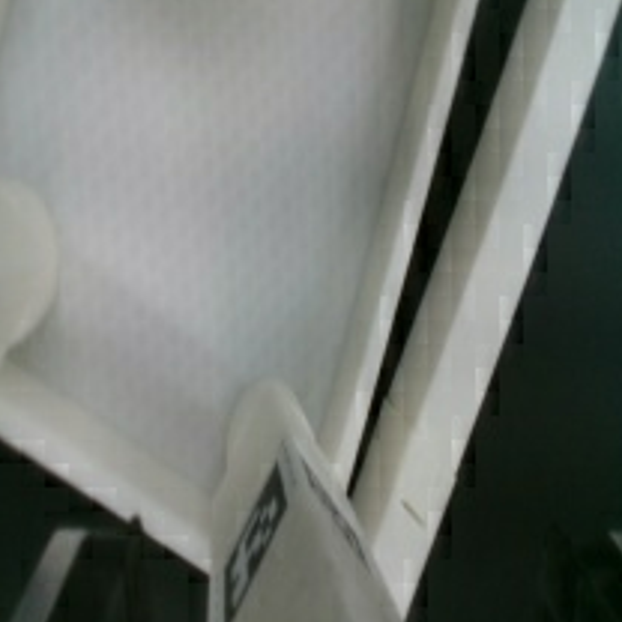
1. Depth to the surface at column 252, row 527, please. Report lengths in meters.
about 0.118 meters
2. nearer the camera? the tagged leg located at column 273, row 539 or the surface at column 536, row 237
the tagged leg located at column 273, row 539
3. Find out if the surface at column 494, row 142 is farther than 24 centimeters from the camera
no
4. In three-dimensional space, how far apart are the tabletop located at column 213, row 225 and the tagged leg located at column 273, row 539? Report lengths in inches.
about 3.8 inches
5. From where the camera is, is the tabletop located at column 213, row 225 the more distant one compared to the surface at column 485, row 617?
no
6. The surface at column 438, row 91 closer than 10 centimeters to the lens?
no
